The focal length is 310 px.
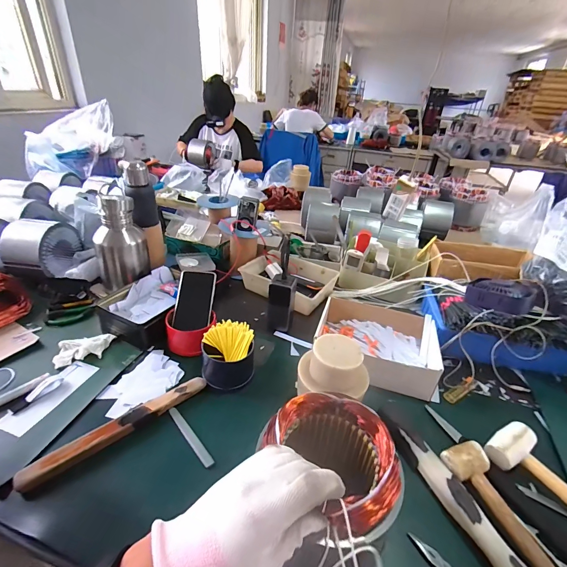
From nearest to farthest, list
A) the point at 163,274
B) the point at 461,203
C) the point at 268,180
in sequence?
1. the point at 163,274
2. the point at 461,203
3. the point at 268,180

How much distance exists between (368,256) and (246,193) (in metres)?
0.788

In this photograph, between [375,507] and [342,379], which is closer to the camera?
[375,507]

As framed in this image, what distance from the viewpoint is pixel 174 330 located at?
2.186 ft

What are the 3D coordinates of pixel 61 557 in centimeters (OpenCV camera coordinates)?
(-27.9, 34.3, 39.5)

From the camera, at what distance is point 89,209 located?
86.0 cm

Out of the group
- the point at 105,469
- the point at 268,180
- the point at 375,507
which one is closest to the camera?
the point at 375,507

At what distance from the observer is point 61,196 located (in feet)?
3.401

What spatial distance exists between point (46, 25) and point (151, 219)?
1854mm

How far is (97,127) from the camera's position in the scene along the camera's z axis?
1419 millimetres

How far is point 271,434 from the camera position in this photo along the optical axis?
0.337 metres

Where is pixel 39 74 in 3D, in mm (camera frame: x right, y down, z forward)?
(-1424, -1217, 1834)

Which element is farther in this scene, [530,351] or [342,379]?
[530,351]

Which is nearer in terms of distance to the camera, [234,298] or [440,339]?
[440,339]

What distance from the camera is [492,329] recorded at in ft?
2.094

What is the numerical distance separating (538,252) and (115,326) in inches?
37.70

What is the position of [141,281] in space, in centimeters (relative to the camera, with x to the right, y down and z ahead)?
(-34.9, -0.6, 77.3)

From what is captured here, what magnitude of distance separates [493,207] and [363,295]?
100.1 centimetres

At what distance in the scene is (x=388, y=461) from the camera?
0.312 meters

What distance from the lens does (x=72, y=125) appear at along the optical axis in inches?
54.12

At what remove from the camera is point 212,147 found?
5.977 feet

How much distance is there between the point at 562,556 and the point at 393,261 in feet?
2.255

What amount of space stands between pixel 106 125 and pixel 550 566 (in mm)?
1900
